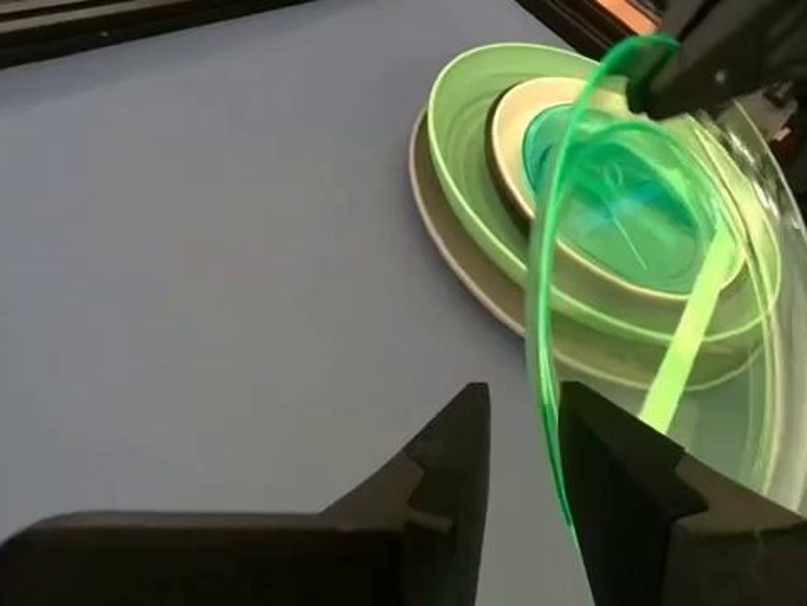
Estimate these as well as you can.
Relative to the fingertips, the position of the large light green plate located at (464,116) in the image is higher.
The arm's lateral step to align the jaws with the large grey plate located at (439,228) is 3cm to the left.
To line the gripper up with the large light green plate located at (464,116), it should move 1cm to the left and 5cm up.
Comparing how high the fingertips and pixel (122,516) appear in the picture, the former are higher.
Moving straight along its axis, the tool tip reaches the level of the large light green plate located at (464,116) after 27cm.
